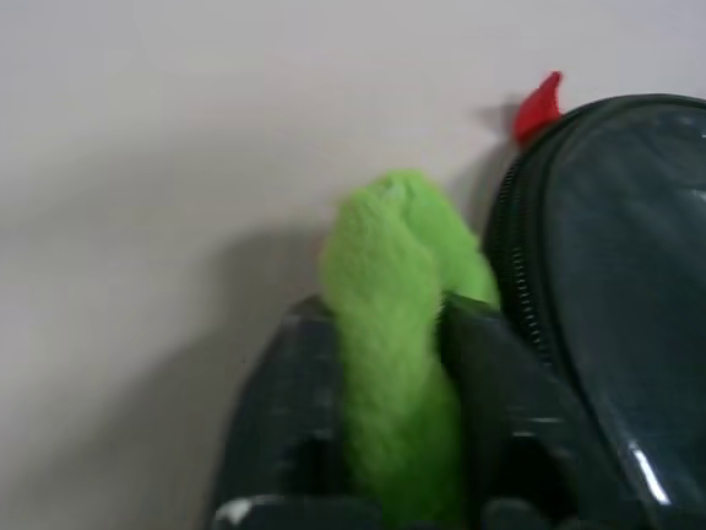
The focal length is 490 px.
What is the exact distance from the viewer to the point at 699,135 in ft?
0.556

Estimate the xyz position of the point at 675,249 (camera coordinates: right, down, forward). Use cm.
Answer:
(9.7, -0.5, 14.6)

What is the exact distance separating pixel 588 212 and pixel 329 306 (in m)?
0.098

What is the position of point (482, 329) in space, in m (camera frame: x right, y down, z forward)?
(0.021, 0.010, 0.079)

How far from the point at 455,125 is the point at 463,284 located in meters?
0.087

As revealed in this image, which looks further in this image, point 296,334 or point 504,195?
point 504,195

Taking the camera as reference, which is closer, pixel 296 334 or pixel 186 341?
pixel 296 334

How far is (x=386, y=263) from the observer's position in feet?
0.271

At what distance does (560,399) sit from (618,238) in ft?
0.310

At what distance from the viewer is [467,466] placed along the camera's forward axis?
0.224ft

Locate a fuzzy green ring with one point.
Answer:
[398,234]

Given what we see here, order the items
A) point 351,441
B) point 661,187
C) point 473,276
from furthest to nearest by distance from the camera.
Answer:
point 661,187, point 473,276, point 351,441

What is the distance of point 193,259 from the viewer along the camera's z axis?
12.1 cm

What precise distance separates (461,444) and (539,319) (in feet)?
0.154

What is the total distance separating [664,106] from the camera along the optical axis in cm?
16.9

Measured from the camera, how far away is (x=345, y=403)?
0.073 m

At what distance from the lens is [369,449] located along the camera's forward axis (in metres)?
0.070

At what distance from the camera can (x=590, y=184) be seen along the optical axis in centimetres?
14.8
